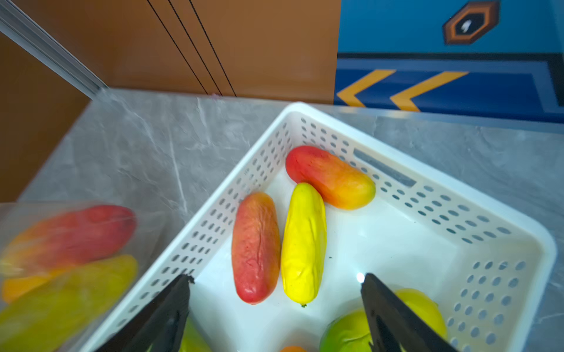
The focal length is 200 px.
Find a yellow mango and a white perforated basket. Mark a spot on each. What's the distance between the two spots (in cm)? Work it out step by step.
Yellow mango: at (304, 245), depth ≈ 20.9 cm
White perforated basket: at (437, 238), depth ≈ 22.8 cm
Offset in the image plane ≈ 15.7 cm
Depth offset = 22.8 - 20.9 = 1.9 cm
Straight-line distance = √(offset in the image plane² + depth offset²) = √(15.7² + 1.9²) = 15.8 cm
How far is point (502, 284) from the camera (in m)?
0.16
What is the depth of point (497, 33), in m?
0.21
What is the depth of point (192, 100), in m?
0.42
